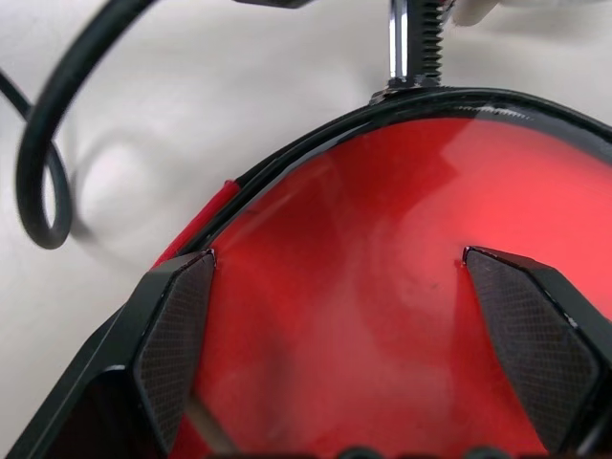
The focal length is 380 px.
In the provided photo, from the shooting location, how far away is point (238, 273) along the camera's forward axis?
9.7cm

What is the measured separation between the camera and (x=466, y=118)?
0.370ft

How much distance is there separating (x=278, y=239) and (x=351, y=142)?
0.114 ft

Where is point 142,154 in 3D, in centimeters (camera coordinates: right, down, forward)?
(-5.4, -2.5, 12.8)

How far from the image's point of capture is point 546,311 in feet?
0.226

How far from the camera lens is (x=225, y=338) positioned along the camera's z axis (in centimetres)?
9.1

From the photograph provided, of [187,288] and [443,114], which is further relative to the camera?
[443,114]

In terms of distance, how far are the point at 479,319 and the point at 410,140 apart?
0.053 metres

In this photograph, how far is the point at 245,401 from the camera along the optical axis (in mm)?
87

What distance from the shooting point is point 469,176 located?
0.110 metres

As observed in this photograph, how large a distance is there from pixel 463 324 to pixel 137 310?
0.078 metres

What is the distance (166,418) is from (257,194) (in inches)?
2.26

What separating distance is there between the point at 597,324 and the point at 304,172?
7.2 cm

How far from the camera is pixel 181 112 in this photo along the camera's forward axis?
131 millimetres

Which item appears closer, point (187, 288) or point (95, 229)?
point (187, 288)

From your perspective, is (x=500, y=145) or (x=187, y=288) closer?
(x=187, y=288)

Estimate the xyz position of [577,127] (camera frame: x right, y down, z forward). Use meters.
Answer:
(0.086, -0.031, 0.116)

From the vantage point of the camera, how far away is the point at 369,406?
90 millimetres

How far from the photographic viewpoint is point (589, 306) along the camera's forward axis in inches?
2.63

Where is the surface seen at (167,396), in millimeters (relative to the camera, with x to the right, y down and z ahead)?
(-24, 30, 68)
